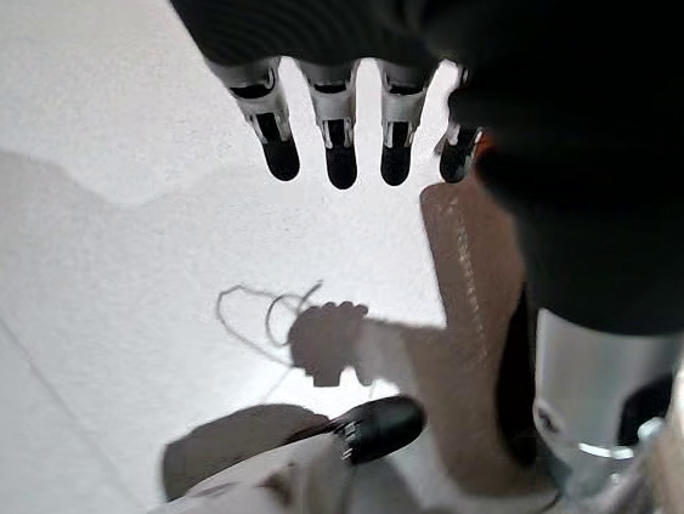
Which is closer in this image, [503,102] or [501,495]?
[503,102]

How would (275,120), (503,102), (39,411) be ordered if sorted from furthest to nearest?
(39,411), (275,120), (503,102)

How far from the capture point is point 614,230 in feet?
0.226

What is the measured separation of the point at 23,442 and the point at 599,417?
2.173 ft

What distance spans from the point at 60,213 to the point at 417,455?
630mm

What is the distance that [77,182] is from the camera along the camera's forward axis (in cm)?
59.0

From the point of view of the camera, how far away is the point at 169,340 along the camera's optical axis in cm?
53.6

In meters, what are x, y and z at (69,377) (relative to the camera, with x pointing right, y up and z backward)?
(-0.372, -0.165, -0.519)

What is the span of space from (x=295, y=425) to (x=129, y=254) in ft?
1.133

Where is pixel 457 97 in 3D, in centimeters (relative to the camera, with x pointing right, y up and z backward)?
(2.1, 2.9, -7.2)

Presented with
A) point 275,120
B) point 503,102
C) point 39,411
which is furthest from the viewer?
point 39,411

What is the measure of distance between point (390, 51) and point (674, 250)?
64mm

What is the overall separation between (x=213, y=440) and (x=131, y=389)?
13.2 cm

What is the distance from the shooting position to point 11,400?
51.0cm

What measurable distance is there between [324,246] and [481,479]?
404mm

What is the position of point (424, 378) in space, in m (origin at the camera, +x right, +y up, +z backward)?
(0.121, -0.178, -0.541)

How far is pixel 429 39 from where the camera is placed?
67mm

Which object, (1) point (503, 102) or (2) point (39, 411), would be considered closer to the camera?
(1) point (503, 102)

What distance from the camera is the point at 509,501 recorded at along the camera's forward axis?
508 mm

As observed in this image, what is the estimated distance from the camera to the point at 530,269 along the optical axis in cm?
8.8

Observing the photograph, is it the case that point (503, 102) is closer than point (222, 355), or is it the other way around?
point (503, 102)

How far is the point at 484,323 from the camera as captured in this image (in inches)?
21.82

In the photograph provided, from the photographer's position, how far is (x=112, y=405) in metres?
0.513
